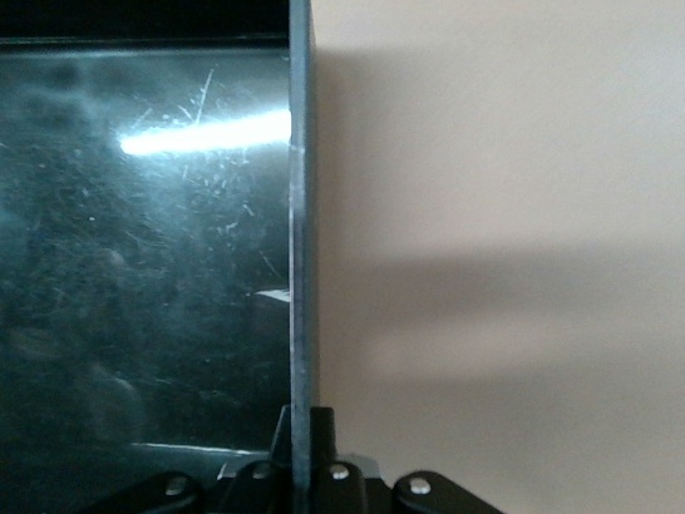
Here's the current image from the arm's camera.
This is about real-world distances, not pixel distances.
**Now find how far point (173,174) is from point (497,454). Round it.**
7 in.

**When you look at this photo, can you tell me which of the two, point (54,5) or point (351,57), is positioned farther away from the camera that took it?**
Point (351,57).

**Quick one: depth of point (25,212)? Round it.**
8 in.

